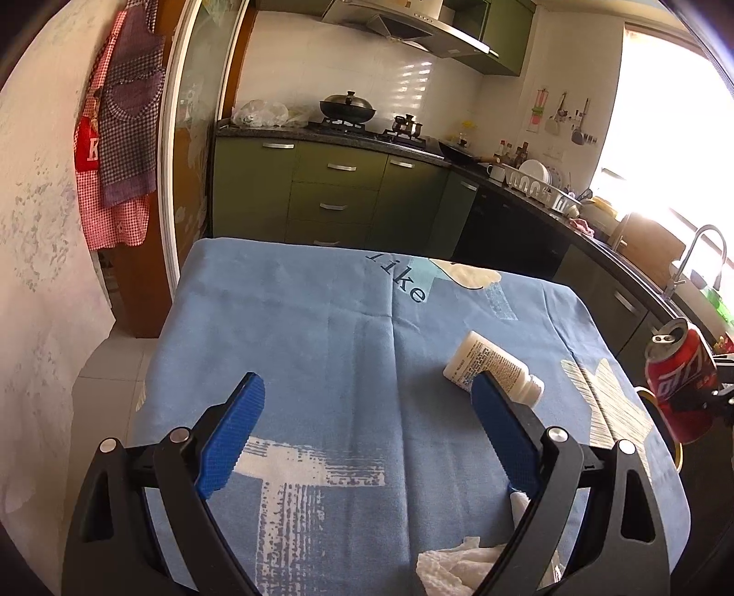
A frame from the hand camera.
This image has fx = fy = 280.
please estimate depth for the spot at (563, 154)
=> About 118.0 centimeters
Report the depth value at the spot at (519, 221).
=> About 103.7 centimeters
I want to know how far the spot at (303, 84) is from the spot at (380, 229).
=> About 106.3 centimeters
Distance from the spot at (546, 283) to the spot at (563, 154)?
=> About 142.2 centimeters
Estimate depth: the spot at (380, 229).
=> About 157.5 centimeters
